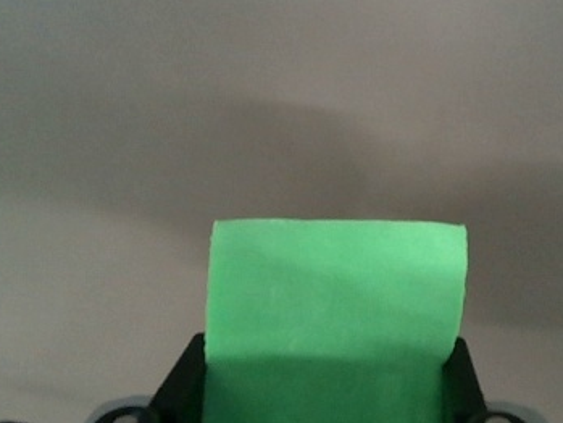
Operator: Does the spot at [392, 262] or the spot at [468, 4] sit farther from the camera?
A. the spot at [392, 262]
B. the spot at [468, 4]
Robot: B.
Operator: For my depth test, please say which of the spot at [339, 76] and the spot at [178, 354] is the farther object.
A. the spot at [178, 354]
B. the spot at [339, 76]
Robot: A.
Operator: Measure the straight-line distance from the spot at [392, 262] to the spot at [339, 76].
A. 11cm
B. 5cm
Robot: A.
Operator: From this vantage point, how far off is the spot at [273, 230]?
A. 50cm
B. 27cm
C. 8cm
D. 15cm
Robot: D.
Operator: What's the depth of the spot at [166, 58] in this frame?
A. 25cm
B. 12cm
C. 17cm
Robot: A.
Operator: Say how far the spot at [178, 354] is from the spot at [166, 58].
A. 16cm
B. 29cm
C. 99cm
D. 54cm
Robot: A.
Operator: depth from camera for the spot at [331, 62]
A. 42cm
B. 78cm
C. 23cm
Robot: C.
